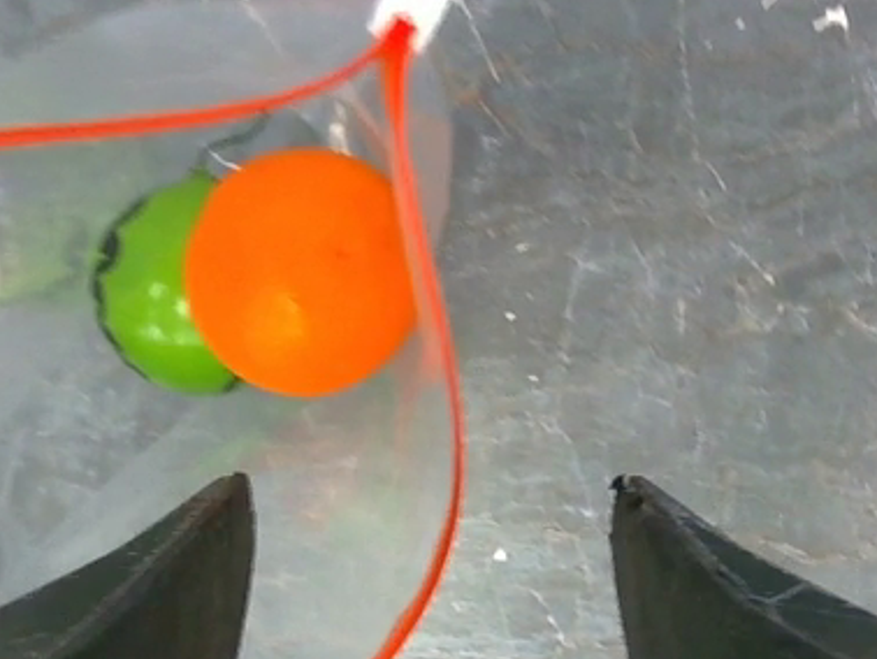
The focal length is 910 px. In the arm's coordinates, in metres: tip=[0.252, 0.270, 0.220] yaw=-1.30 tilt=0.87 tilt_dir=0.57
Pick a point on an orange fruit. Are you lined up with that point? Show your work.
Orange fruit: at (298, 291)
Going straight down, the gripper lands at: (618, 393)
Offset right in the picture ≈ -0.075 m
Offset up in the picture ≈ 0.036 m
Picture right, in the arm's axes = (cos(yaw), sin(yaw)) = (cos(-1.30), sin(-1.30)) = (0.267, -0.964)
Picture up, in the arm's axes = (-sin(yaw), cos(yaw)) = (0.964, 0.267)
Move = offset right × picture right + offset up × picture up = -0.075 × (0.267, -0.964) + 0.036 × (0.964, 0.267) = (0.015, 0.082) m
Goal = tip + move = (0.252, 0.270) + (0.015, 0.082) = (0.267, 0.352) m
Length of the move = √(0.015² + 0.082²) = 0.083 m
Lined up (within 0.02 m)? 0.083 ≥ 0.02, so no
